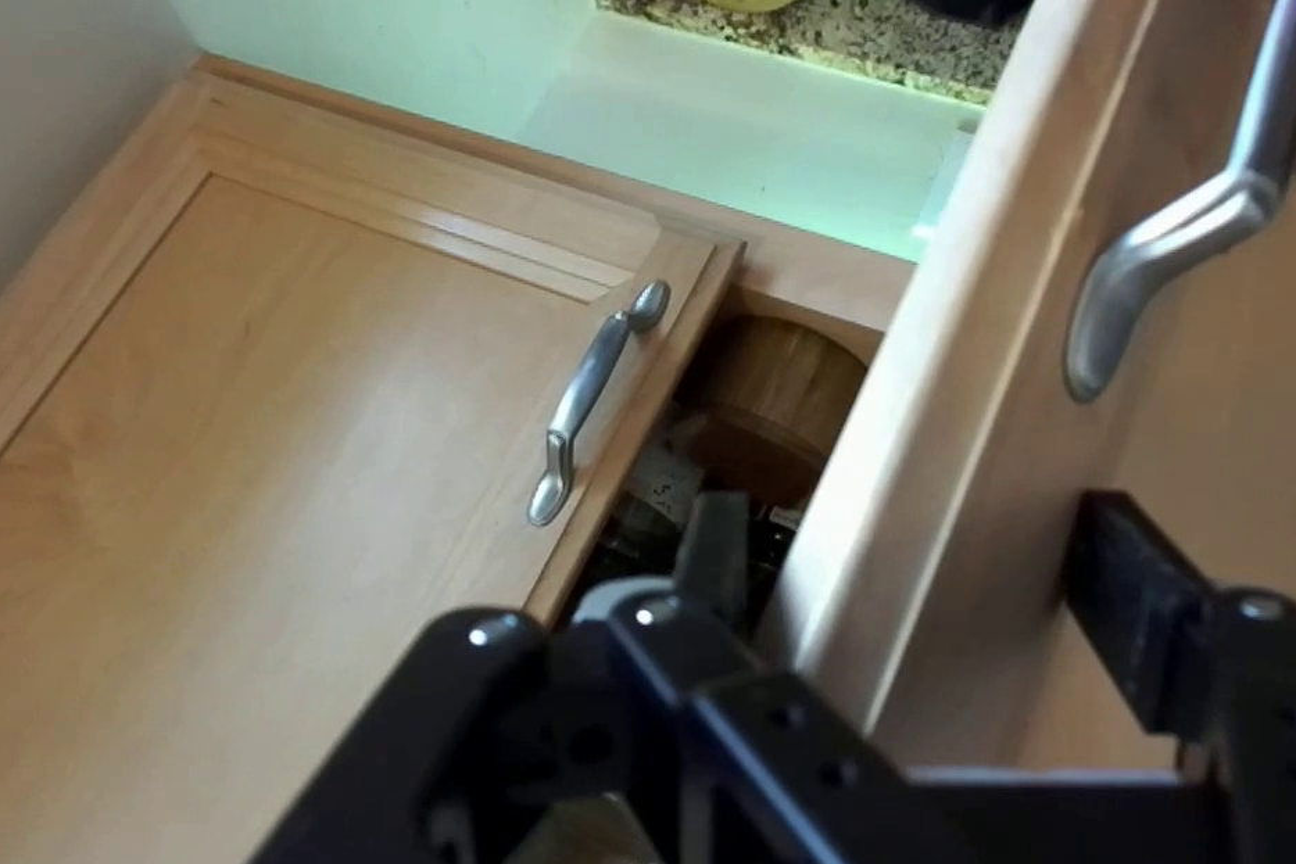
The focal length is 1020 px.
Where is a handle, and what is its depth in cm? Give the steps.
Pixel: (630, 322)
Edges: (527, 519), (650, 281)
Size in pixels = √((650 − 527)² + (519 − 281)²) = 268 px
Physical size ≈ 12.3 cm
Distance from the camera = focal length × physical size / size in pixels = 1020 × 12.3 / 268 = 46.8 cm
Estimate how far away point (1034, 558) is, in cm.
16.0
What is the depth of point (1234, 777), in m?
0.09
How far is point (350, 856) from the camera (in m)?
0.08
